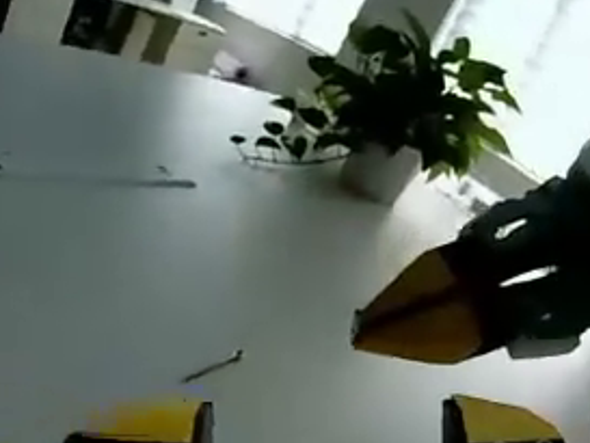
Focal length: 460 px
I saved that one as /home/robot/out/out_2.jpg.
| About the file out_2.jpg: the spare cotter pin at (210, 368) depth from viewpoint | 31 centimetres. |
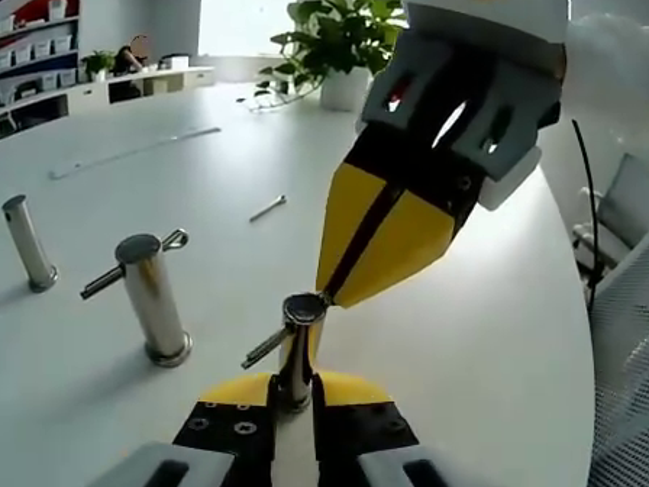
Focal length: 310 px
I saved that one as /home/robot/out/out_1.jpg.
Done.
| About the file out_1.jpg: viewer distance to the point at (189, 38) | 337 centimetres. |
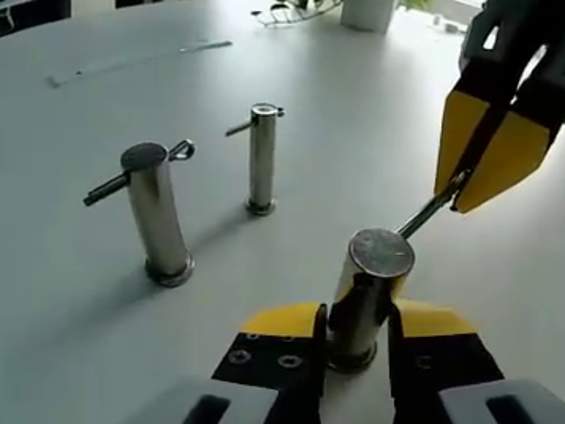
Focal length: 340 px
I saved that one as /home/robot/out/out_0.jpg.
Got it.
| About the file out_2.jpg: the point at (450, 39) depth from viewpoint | 254 centimetres. |
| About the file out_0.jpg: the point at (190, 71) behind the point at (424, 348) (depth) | 30 centimetres. |
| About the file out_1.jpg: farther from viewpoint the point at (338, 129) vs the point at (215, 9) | The point at (215, 9). |
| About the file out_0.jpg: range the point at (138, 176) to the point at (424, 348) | 11 centimetres. |
